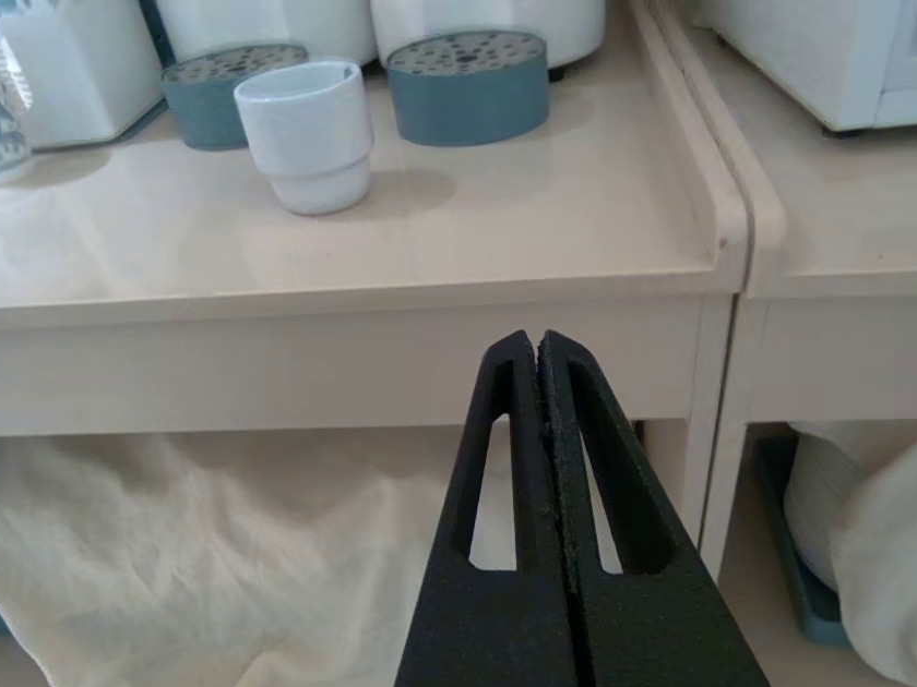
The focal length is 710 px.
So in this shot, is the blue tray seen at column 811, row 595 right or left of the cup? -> Right.
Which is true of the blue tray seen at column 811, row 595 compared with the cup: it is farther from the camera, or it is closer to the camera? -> Farther.
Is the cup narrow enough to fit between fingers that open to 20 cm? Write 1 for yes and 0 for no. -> 1
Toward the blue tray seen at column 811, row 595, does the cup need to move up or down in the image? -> Down.
